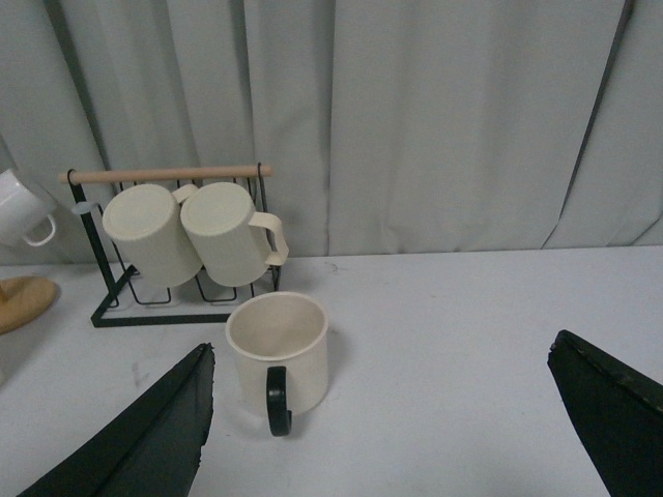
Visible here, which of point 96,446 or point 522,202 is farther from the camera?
point 522,202

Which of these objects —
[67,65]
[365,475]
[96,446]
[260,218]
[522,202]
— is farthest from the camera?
[522,202]

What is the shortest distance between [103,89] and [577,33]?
545 mm

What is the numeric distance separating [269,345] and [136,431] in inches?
14.98

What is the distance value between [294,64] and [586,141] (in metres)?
0.387

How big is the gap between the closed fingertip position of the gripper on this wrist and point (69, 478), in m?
0.062

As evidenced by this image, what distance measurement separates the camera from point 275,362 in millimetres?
335

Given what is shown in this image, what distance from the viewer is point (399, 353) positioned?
458 millimetres

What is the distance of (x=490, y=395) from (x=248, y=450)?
0.778 feet

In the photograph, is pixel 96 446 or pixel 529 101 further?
pixel 529 101

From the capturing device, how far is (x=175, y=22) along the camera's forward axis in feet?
1.376

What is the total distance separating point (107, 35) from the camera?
0.427 metres

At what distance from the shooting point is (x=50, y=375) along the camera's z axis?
0.440 metres

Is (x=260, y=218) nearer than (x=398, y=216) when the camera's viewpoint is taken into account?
Yes

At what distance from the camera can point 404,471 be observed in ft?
1.120

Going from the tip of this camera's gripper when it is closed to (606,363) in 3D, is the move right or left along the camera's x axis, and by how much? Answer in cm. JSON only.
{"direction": "right", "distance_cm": 4.8}

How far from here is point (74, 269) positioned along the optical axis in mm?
623

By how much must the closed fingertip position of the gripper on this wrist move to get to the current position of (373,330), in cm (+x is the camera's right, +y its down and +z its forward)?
(4.2, 6.9, 39.1)

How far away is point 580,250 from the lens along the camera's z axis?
63.5cm

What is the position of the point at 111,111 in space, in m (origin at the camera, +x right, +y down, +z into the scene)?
(-0.270, -0.174, 0.500)

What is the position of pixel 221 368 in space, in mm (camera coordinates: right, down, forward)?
(-120, 124, 444)

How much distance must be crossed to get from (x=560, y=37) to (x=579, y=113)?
0.318 ft

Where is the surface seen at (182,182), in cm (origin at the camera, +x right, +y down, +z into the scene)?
(-17.8, -8.5, 49.1)

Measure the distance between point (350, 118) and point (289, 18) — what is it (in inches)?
4.89

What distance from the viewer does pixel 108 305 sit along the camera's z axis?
526 millimetres

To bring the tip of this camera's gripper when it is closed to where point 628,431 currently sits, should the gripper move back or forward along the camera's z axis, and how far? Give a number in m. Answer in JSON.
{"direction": "back", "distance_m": 0.024}

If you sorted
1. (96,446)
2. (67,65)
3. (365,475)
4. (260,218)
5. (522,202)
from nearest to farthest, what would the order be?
(96,446) < (365,475) < (260,218) < (67,65) < (522,202)
